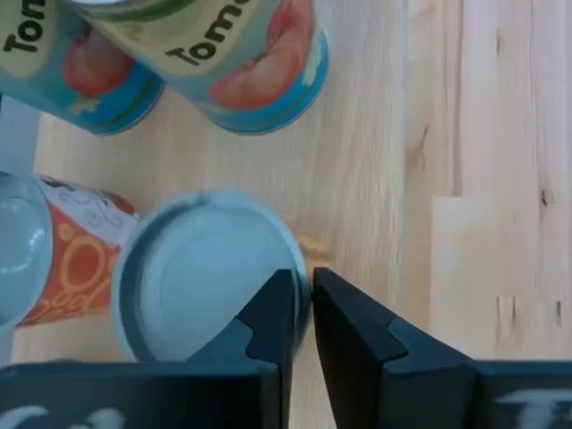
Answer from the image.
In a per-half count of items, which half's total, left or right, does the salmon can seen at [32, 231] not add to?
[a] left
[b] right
[b] right

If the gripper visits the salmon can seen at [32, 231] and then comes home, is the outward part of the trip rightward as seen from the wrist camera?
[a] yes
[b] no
[b] no

